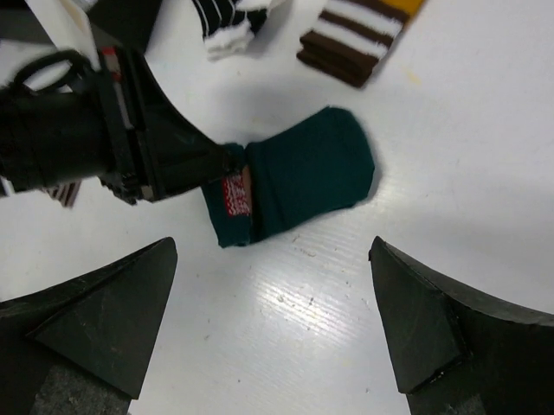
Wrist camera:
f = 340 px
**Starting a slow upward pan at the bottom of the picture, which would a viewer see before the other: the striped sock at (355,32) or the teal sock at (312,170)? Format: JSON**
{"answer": "the teal sock"}

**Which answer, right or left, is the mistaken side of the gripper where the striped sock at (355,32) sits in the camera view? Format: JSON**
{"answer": "left"}

